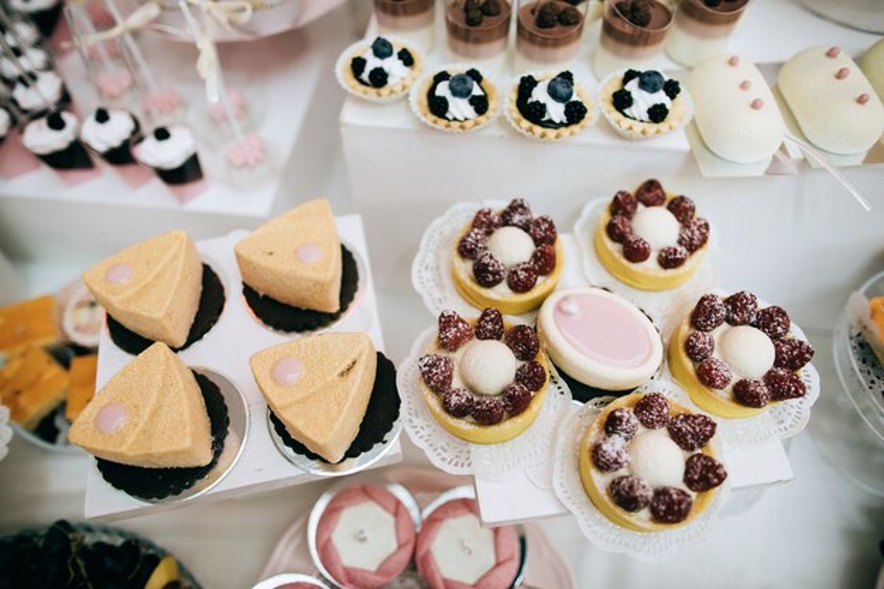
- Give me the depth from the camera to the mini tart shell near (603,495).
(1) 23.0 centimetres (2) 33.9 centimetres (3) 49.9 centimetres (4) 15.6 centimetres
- (3)
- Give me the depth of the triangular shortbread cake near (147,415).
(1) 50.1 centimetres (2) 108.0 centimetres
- (1)
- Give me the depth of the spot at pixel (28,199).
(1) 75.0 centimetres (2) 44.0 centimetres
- (1)
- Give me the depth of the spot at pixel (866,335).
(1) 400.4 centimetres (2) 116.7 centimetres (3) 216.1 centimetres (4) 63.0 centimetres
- (4)
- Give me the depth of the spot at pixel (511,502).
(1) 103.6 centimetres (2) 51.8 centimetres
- (2)
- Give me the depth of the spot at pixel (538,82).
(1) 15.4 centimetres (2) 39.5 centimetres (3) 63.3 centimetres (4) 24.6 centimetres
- (3)
